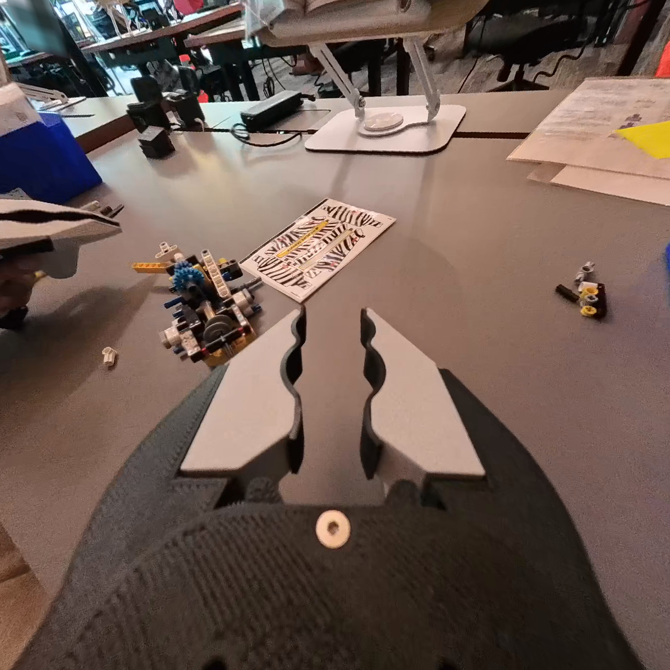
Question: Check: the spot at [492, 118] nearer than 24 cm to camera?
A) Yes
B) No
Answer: B) No

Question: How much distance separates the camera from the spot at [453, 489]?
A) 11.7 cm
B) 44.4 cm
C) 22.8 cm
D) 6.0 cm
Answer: D) 6.0 cm

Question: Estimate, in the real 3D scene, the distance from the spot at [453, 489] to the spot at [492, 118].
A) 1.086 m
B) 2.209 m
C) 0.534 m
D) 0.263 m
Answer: C) 0.534 m

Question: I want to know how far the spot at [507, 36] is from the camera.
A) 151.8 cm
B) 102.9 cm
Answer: A) 151.8 cm

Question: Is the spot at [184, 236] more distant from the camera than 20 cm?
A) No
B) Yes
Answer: B) Yes

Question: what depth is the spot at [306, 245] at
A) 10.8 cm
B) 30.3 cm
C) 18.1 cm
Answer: B) 30.3 cm

